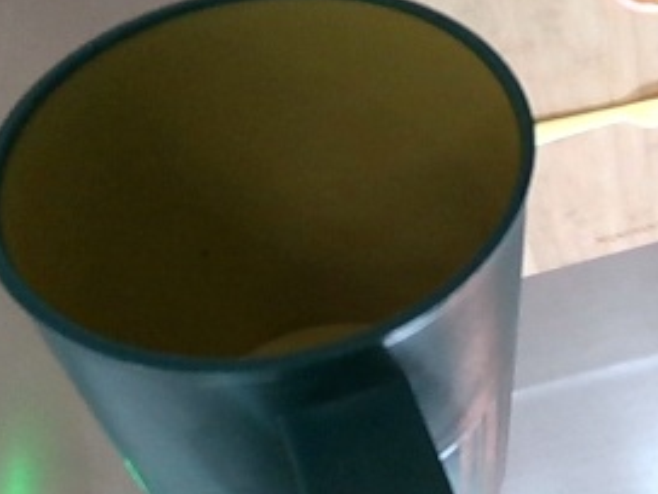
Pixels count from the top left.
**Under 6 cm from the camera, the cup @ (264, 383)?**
Nope

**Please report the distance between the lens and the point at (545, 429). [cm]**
107.2 cm

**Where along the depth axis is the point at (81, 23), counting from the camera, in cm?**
50.7 cm

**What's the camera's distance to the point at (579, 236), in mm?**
694 mm

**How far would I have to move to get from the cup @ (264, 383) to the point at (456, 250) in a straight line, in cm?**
7.2 cm

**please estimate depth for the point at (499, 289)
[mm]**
140 mm

